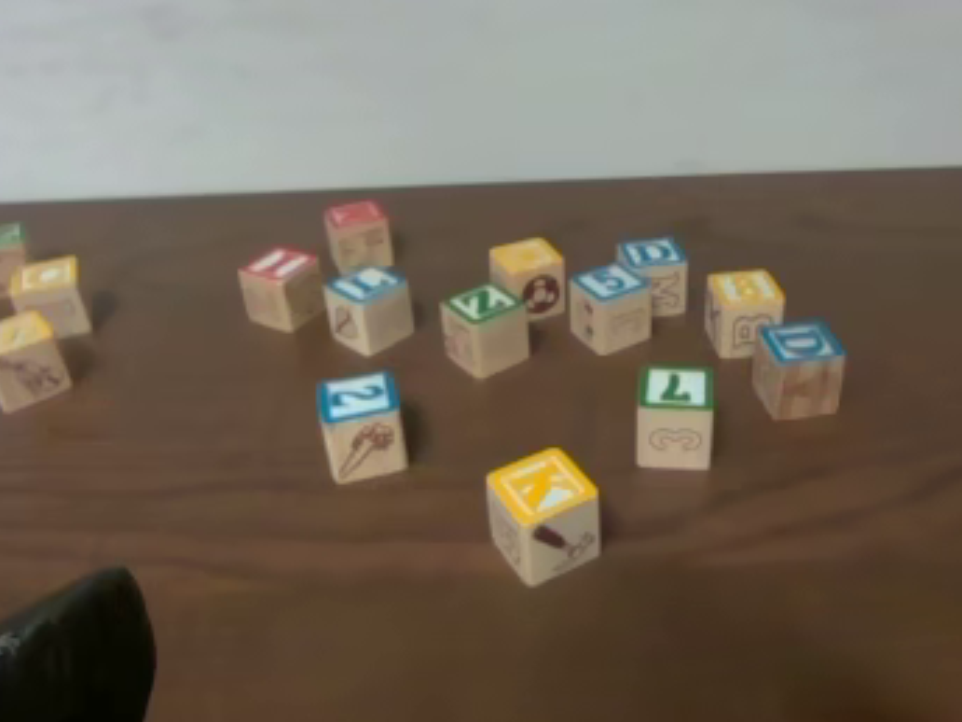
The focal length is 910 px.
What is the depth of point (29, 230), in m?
0.569
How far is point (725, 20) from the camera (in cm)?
57.2
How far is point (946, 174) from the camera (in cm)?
61.1
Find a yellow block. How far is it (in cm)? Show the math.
Pixel: (546, 513)
Opposite edges: (522, 460), (568, 571)
Span in the image = sqrt((568 - 522)^2 + (571 - 460)^2) = 120 px
True span: about 4.2 cm
Depth = focal length * true span / span in the image = 910 * 4.2 / 120 = 31.9 cm
